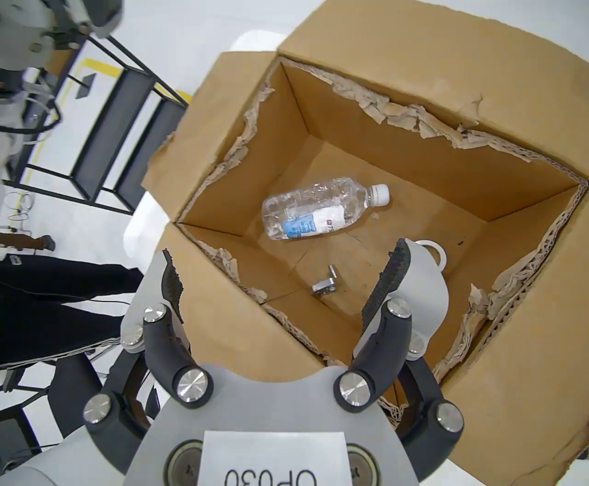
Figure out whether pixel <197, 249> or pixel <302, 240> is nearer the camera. pixel <197, 249>
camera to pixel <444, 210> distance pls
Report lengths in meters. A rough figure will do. 0.30 m
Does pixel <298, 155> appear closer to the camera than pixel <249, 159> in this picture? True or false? false
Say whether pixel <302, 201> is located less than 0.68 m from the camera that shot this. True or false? true
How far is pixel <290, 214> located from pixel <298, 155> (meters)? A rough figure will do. 0.12 m
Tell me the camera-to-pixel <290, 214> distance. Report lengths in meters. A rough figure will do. 0.35 m
